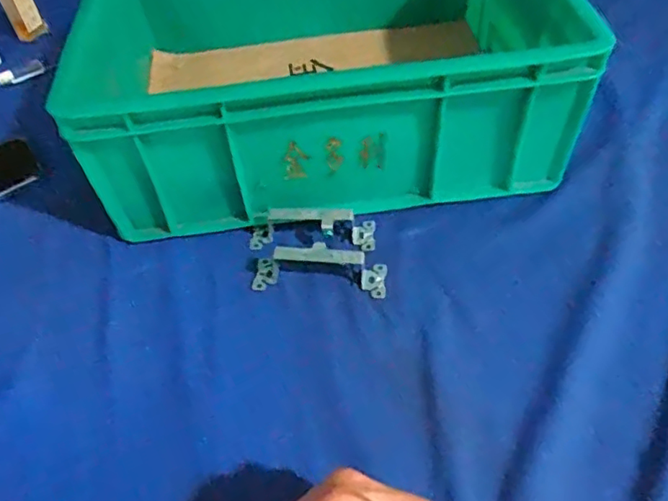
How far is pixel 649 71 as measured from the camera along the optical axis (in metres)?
0.606

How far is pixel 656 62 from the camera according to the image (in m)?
0.614

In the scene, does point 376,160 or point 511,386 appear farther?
point 376,160

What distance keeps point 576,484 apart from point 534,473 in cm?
2.4

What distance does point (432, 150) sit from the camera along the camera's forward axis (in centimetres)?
45.7

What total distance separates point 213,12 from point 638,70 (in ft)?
1.555

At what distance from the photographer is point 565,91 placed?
1.415 ft

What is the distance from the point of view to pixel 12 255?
1.602 feet

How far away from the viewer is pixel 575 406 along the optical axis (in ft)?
1.260

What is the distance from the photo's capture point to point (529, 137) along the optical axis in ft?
1.521

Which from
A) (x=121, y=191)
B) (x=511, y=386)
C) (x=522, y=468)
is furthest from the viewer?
(x=121, y=191)

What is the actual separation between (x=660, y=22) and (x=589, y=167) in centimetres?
27.6

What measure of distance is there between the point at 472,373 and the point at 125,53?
1.779 ft

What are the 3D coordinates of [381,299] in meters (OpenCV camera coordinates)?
(0.037, 0.038, 0.446)

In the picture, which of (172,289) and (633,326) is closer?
(633,326)

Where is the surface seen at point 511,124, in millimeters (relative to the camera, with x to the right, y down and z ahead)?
(140, -99, 451)

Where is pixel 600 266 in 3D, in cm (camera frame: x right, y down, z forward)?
(20.7, 1.2, 45.2)

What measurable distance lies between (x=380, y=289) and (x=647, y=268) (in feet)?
0.667

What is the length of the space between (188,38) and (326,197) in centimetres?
34.6

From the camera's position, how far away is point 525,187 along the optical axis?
50.0 centimetres

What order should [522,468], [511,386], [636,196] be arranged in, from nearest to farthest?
[522,468]
[511,386]
[636,196]

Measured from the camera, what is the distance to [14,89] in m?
0.631
